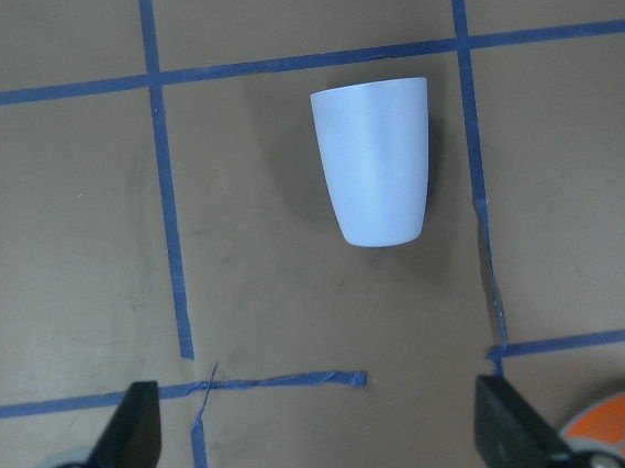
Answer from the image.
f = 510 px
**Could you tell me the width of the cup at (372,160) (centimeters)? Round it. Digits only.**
7

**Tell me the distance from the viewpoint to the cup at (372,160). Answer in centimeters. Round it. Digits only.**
32

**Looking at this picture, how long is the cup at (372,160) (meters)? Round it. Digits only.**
0.11

